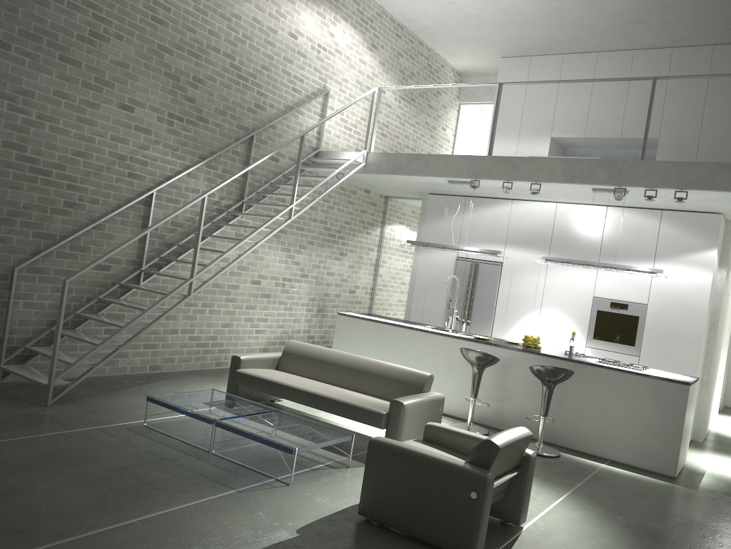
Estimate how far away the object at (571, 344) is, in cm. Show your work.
Edges: (573, 331), (570, 357)
Real size ~ 32.1 cm
Size in the image = sqrt((573 - 570)**2 + (357 - 331)**2) = 26 px
Focal length ~ 630 px
Depth = focal length * real size / size in the image = 630 * 32.1 / 26 = 777.8 cm
